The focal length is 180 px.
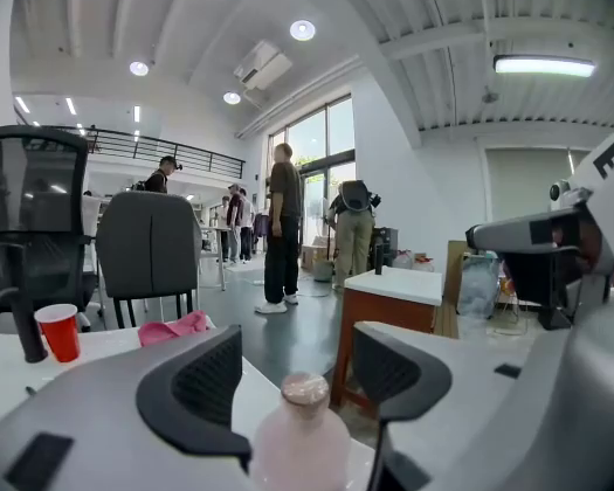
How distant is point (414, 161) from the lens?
2.81 meters

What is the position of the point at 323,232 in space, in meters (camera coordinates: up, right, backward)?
(0.348, 0.425, -4.541)

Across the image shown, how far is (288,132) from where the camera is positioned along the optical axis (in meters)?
5.43

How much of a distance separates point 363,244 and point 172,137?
624.2 centimetres

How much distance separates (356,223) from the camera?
6.674ft

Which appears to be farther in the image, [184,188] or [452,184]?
[184,188]

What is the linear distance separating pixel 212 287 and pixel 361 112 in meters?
4.53

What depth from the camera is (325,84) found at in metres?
3.70

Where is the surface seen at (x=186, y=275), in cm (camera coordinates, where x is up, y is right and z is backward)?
(-13.5, -52.9, -67.8)

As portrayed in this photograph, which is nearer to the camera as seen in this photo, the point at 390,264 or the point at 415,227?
the point at 390,264

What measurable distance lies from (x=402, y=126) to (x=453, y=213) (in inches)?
64.23

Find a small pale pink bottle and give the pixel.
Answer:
(302, 449)

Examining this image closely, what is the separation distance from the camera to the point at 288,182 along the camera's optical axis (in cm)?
143.8

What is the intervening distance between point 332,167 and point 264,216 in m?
2.42

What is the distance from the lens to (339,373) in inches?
30.01

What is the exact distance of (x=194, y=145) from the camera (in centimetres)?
472.5

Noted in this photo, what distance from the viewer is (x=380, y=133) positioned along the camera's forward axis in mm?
3160

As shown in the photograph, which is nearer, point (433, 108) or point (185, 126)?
point (433, 108)
